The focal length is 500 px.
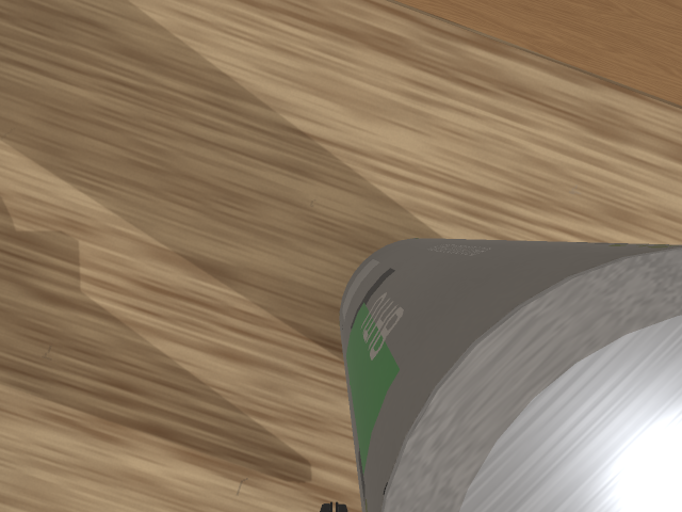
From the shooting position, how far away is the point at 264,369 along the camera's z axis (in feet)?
0.555

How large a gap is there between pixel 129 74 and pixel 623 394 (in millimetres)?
172

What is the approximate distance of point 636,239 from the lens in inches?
6.71

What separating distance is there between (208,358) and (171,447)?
33 millimetres

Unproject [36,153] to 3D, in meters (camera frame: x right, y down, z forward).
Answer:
(-0.100, -0.034, 0.164)

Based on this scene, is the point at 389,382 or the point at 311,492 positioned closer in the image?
the point at 389,382

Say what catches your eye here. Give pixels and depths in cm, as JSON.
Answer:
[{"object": "can", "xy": [516, 376], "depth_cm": 3.6}]

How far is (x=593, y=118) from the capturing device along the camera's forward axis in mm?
168

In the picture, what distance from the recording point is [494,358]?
0.123ft

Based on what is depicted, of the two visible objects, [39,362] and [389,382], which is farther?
[39,362]

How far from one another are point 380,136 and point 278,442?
109 mm

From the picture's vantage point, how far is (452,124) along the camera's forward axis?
16.7 cm

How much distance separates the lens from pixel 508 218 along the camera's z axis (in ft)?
0.555

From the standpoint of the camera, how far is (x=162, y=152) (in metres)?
0.165

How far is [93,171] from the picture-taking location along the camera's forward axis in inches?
6.50

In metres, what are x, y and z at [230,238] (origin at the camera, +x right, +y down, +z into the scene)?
(-0.037, -0.006, 0.167)

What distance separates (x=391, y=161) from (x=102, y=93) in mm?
98
